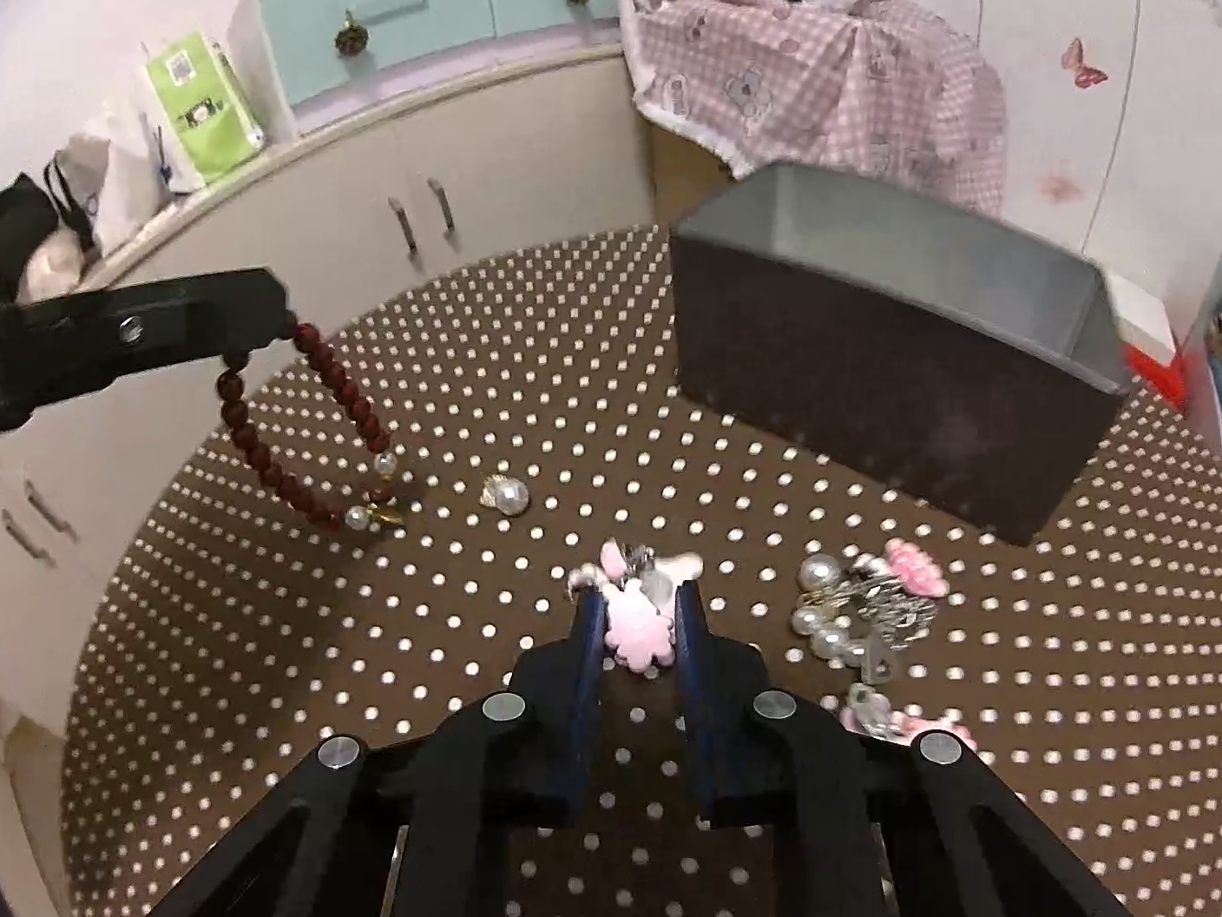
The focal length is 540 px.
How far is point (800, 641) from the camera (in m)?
0.136
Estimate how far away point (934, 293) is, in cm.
11.9
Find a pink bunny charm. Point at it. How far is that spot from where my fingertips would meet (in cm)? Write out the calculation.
Where the fingertips would meet: pixel (639, 625), depth ≈ 12.9 cm
Pink bunny charm: pixel (636, 630), depth ≈ 11.9 cm
Forward = object depth - fingertip depth = 11.9 - 12.9 = -1.0 cm
Right of the fingertips ≈ -0.1 cm
Down from the fingertips ≈ -0.2 cm
Distance = √(forward² + right² + down²) = √((-1.0)² + (-0.1)² + (-0.2)²) = 1.0 cm
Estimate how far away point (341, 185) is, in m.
0.578
